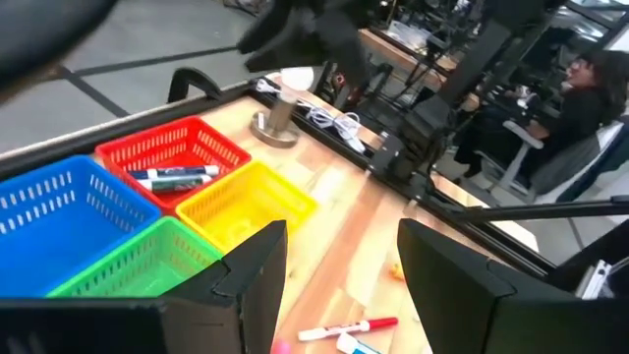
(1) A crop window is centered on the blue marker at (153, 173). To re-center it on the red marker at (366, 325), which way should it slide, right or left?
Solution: right
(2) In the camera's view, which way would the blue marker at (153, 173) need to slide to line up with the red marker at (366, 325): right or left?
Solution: right
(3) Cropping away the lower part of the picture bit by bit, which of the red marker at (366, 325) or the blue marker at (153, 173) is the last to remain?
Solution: the blue marker
